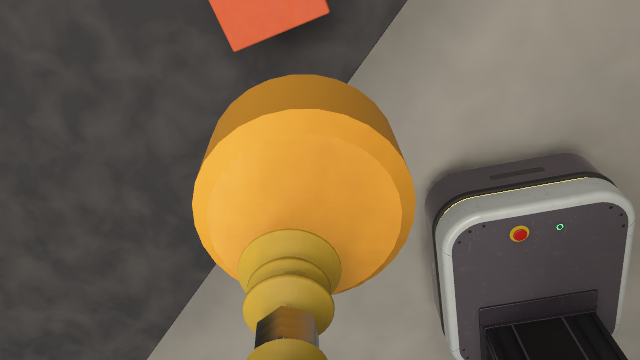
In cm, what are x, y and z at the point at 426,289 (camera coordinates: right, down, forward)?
(34.7, 35.7, 167.8)

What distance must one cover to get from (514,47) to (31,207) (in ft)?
3.763

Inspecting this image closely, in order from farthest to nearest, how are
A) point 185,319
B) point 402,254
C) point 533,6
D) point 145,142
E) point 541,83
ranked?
point 185,319, point 402,254, point 541,83, point 533,6, point 145,142

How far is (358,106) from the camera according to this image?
119 millimetres

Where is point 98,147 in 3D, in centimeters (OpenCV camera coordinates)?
(-22.3, -3.3, 51.9)

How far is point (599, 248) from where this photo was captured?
129.7 centimetres

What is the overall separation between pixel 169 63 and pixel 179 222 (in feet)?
0.585

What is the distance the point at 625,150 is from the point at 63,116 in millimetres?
1456

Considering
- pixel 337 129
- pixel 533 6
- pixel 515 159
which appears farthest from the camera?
pixel 515 159

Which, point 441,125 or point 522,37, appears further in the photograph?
point 441,125

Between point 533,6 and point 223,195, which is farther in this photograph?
point 533,6

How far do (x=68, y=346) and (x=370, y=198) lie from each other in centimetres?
66.5

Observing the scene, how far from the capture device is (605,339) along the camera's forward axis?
130.5cm

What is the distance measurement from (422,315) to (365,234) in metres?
1.708

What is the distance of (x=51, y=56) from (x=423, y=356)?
1.666m

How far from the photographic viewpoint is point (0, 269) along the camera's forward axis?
1.937 ft

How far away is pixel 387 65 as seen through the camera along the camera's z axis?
51.41 inches

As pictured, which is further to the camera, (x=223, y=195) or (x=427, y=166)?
(x=427, y=166)

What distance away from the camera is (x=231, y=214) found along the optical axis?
0.378ft

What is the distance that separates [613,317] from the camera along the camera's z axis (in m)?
1.417

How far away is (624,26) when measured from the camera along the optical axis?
4.181 ft

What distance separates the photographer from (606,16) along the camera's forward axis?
1261 mm

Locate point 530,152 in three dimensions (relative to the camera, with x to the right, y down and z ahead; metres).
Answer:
(0.589, -0.077, 1.441)
